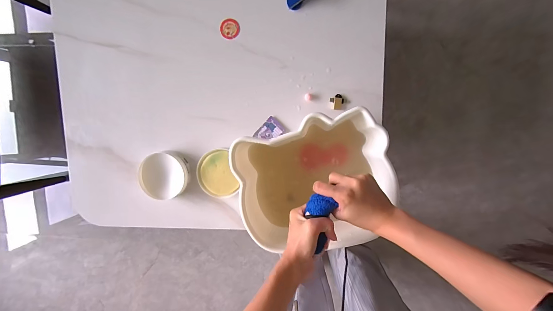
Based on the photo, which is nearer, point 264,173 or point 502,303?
point 502,303

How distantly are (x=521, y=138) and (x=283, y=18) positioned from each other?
964mm

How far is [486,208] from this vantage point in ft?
2.933

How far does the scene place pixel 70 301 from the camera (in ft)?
3.592

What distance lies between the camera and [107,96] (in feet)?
1.774

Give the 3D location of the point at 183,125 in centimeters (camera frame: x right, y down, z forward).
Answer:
(-21.1, -6.8, 55.5)

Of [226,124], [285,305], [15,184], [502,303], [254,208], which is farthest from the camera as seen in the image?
[15,184]

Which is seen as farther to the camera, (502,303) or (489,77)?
(489,77)

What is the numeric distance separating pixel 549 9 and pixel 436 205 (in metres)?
0.699

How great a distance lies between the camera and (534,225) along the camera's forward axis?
2.930 feet

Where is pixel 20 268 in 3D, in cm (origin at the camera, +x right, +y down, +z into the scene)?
(-119.8, 52.9, 114.8)

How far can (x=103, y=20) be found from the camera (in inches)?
20.64

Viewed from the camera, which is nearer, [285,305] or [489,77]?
[285,305]

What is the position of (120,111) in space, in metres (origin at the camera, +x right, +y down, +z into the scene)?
(-0.347, -0.098, 0.546)

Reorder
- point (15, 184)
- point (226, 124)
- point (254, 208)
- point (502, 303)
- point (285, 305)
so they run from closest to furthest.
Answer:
point (502, 303) → point (285, 305) → point (254, 208) → point (226, 124) → point (15, 184)

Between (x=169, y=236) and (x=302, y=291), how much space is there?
24.19 inches

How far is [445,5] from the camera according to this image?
2.699 ft

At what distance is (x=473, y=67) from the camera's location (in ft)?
2.708

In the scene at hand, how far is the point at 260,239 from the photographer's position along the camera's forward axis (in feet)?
1.409

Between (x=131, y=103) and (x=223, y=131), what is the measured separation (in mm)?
213

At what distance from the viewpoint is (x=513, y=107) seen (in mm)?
851

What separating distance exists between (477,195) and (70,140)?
1.266 meters

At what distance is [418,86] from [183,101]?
2.560 ft
